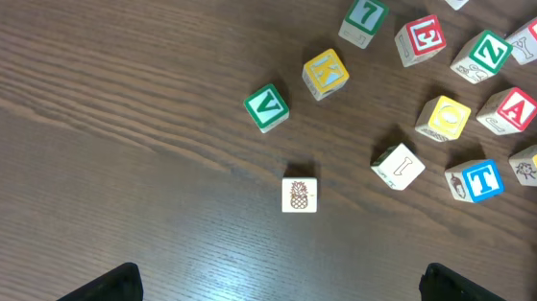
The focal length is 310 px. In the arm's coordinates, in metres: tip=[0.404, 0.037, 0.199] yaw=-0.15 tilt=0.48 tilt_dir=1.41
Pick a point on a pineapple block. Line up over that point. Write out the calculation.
Pineapple block: at (299, 201)
Where the gripper would land: (276, 212)
Gap right in the picture ≈ 0.019 m
Gap up in the picture ≈ 0.012 m
Picture right, in the arm's axes = (cos(yaw), sin(yaw)) = (cos(-0.15), sin(-0.15)) = (0.989, -0.149)
Picture up, in the arm's axes = (-sin(yaw), cos(yaw)) = (0.149, 0.989)
Move = gap right · picture right + gap up · picture up = 0.019 · (0.989, -0.149) + 0.012 · (0.149, 0.989) = (0.021, 0.009) m
Target = tip + move = (0.404, 0.037) + (0.021, 0.009) = (0.425, 0.046) m
Distance to move = √(0.021² + 0.009²) = 0.023 m
Lined up before the move (within 0.02 m)? 0.023 ≥ 0.02, so no
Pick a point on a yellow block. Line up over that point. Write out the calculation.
Yellow block: at (451, 113)
Where the gripper would land: (276, 212)
Gap right in the picture ≈ 0.150 m
Gap up in the picture ≈ 0.090 m
Picture right, in the arm's axes = (cos(yaw), sin(yaw)) = (cos(-0.15), sin(-0.15)) = (0.989, -0.149)
Picture up, in the arm's axes = (-sin(yaw), cos(yaw)) = (0.149, 0.989)
Move = gap right · picture right + gap up · picture up = 0.150 · (0.989, -0.149) + 0.090 · (0.149, 0.989) = (0.162, 0.067) m
Target = tip + move = (0.404, 0.037) + (0.162, 0.067) = (0.566, 0.104) m
Distance to move = √(0.162² + 0.067²) = 0.175 m
Lined up before the move (within 0.02 m)? 0.175 ≥ 0.02, so no
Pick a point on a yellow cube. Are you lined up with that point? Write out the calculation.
Yellow cube: at (325, 72)
Where the gripper would land: (276, 212)
Gap right in the picture ≈ 0.041 m
Gap up in the picture ≈ 0.125 m
Picture right, in the arm's axes = (cos(yaw), sin(yaw)) = (cos(-0.15), sin(-0.15)) = (0.989, -0.149)
Picture up, in the arm's axes = (-sin(yaw), cos(yaw)) = (0.149, 0.989)
Move = gap right · picture right + gap up · picture up = 0.041 · (0.989, -0.149) + 0.125 · (0.149, 0.989) = (0.059, 0.118) m
Target = tip + move = (0.404, 0.037) + (0.059, 0.118) = (0.463, 0.155) m
Distance to move = √(0.059² + 0.118²) = 0.132 m
Lined up (within 0.02 m)? 0.132 ≥ 0.02, so no
